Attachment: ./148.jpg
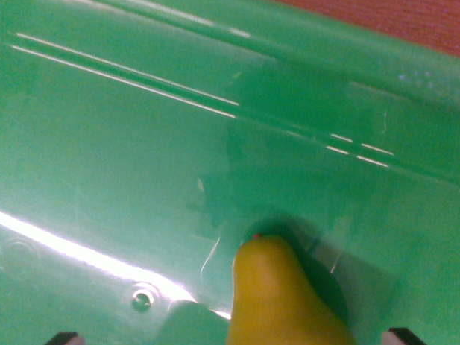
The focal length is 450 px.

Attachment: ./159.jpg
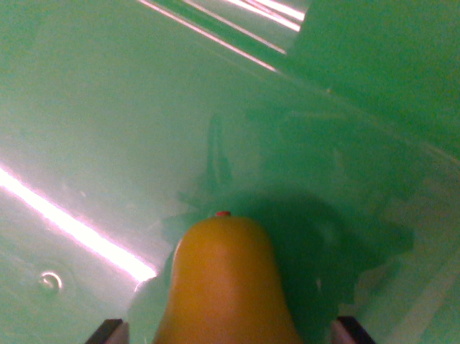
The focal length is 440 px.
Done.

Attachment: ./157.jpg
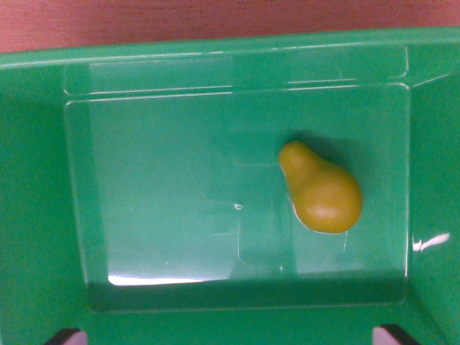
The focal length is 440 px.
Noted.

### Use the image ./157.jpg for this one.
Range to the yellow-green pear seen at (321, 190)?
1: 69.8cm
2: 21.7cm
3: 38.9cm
3: 38.9cm

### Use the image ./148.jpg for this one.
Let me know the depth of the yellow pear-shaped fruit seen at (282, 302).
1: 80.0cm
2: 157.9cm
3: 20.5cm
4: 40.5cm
3: 20.5cm

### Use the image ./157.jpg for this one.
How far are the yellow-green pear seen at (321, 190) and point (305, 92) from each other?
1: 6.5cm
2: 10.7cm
2: 10.7cm

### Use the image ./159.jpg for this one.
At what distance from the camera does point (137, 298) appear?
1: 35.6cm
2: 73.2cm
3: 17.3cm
3: 17.3cm

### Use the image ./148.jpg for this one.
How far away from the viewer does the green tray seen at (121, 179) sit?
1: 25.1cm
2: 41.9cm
1: 25.1cm

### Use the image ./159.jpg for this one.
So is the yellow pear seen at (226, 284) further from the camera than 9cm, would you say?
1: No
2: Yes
2: Yes

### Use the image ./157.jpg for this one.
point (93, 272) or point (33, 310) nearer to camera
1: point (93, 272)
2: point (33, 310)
2: point (33, 310)

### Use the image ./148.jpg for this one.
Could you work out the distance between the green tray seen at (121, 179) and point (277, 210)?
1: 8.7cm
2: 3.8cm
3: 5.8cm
1: 8.7cm

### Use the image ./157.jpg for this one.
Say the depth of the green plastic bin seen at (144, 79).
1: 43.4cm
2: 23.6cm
1: 43.4cm

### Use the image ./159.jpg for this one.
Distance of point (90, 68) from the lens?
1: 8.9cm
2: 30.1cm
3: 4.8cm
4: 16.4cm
4: 16.4cm

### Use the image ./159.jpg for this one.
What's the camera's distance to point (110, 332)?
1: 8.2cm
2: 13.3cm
2: 13.3cm

